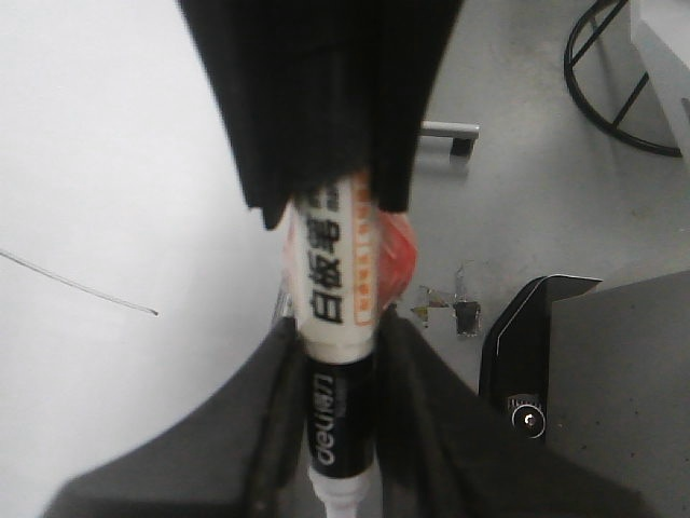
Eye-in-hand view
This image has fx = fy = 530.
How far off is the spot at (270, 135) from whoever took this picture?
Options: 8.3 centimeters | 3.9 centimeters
8.3 centimeters
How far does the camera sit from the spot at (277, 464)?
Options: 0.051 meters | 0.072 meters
0.072 meters
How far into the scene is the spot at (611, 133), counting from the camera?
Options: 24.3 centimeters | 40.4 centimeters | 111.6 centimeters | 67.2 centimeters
111.6 centimeters
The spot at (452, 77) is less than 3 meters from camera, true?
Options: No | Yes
Yes
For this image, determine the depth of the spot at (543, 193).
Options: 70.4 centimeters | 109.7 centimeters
109.7 centimeters
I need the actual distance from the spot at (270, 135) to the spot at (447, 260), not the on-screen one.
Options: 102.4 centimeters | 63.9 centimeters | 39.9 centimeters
102.4 centimeters
